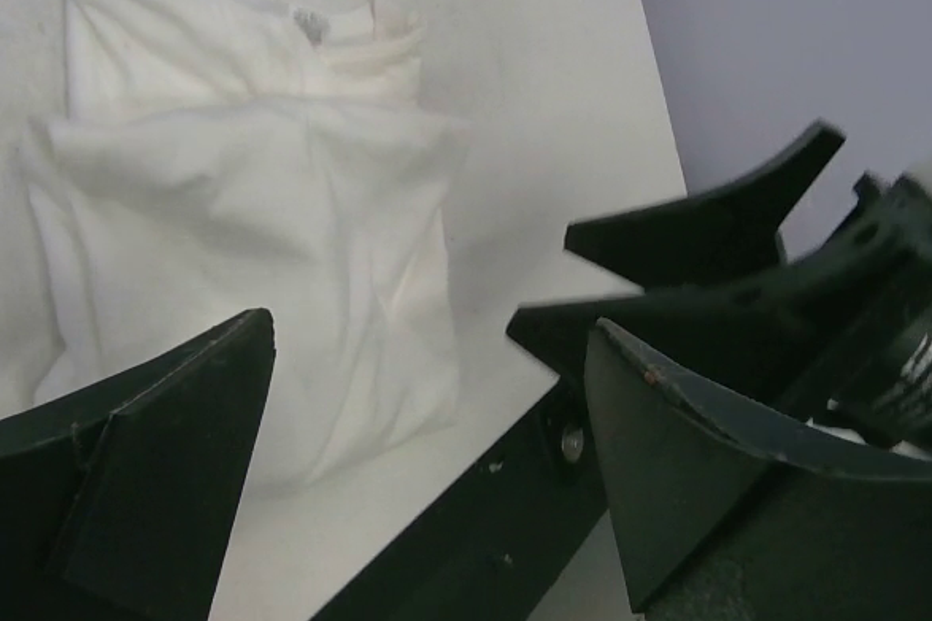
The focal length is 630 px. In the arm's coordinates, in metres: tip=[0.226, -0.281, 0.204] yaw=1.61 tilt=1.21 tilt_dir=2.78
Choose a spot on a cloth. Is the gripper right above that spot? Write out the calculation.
Cloth: at (245, 158)
Going straight down, the gripper lands at: (140, 337)
Offset right in the image ≈ 0.017 m
Offset up in the image ≈ 0.076 m
Image right, in the arm's axes = (cos(yaw), sin(yaw)) = (cos(1.61), sin(1.61)) = (-0.039, 0.999)
Image up, in the arm's axes = (-sin(yaw), cos(yaw)) = (-0.999, -0.039)
Move = offset right * image right + offset up * image up = 0.017 * (-0.039, 0.999) + 0.076 * (-0.999, -0.039) = (-0.077, 0.014) m
New position = tip + move = (0.226, -0.281) + (-0.077, 0.014) = (0.149, -0.267) m
Length of the move = sqrt((-0.077)^2 + 0.014^2) = 0.078 m
Lined up (within 0.02 m)? 0.078 >= 0.02, so no
